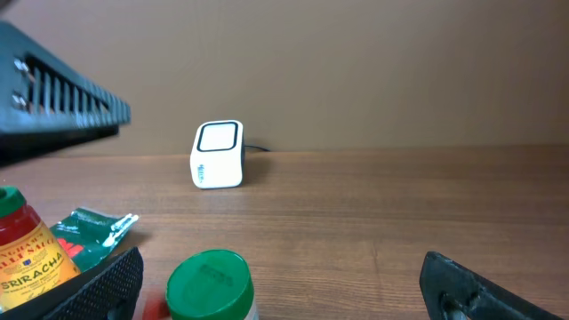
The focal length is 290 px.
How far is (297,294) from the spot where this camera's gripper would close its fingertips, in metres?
0.23

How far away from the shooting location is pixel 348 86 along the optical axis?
0.57 meters

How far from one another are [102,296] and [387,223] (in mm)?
377

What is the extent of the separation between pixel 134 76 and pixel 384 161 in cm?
54.0

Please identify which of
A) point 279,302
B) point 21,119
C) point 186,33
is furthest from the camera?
point 186,33

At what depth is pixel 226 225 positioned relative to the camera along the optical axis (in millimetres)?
418

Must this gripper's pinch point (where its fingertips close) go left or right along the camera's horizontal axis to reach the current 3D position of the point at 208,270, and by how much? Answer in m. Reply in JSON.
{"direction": "left", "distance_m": 0.059}

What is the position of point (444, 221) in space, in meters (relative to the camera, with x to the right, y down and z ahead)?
(0.222, 0.085, 0.390)

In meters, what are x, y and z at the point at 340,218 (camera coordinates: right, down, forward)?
(0.085, 0.084, 0.412)

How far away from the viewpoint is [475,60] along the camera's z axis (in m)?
0.52

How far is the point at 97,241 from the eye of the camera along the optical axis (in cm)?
38.1

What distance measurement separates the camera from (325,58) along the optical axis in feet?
1.80

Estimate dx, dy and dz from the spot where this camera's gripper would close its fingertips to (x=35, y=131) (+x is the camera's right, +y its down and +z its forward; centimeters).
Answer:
(-12.9, -5.0, 5.5)

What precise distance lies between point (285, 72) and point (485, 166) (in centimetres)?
40.7

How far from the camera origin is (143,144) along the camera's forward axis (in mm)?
672

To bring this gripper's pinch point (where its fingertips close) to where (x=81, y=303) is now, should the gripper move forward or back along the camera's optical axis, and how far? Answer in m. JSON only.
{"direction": "back", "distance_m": 0.028}

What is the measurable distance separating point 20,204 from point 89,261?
15.1cm

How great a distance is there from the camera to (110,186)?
0.55m

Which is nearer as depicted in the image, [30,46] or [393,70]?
[30,46]

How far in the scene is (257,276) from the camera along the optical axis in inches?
12.89

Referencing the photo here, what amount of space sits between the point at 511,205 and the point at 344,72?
1.138 ft

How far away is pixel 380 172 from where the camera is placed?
52.2 cm

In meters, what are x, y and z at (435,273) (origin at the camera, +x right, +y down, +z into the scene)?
(0.046, 0.034, 0.086)

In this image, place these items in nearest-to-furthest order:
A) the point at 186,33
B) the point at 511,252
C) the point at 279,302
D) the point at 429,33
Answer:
the point at 279,302, the point at 511,252, the point at 429,33, the point at 186,33

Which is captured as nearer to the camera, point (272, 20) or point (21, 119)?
point (21, 119)

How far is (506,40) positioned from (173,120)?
661 millimetres

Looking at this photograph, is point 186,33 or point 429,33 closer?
point 429,33
